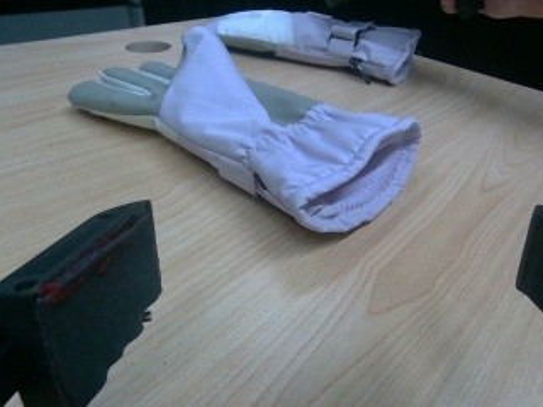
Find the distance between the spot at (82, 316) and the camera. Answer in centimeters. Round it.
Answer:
7 cm.
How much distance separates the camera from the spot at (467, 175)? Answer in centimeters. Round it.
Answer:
24 cm.
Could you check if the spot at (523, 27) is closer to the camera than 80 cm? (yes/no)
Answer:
Yes.
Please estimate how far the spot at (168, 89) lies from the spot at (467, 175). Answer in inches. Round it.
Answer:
8 in.
